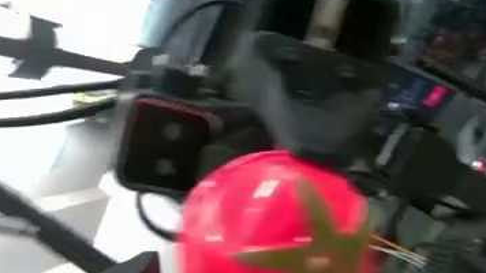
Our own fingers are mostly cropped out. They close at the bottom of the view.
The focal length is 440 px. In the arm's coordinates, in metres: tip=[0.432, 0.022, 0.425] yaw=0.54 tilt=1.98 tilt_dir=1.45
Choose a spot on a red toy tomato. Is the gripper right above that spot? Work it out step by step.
Red toy tomato: at (273, 246)
Where the gripper would land: (310, 268)
Gap right in the image ~ -0.003 m
Gap up in the image ~ -0.009 m (measured parallel to the ground, though from here the point appears above the landing spot)
Image right, in the arm's axes = (cos(yaw), sin(yaw)) = (cos(0.54), sin(0.54)) = (0.858, 0.514)
Image up, in the arm's axes = (-sin(yaw), cos(yaw)) = (-0.514, 0.858)
Move = gap right * image right + gap up * image up = -0.003 * (0.858, 0.514) + (-0.009) * (-0.514, 0.858) = (0.002, -0.009) m
Goal = tip + move = (0.432, 0.022) + (0.002, -0.009) = (0.434, 0.013) m
Length of the move = sqrt(0.002**2 + (-0.009)**2) = 0.009 m
Lined up (within 0.02 m)? 0.009 < 0.02, so yes
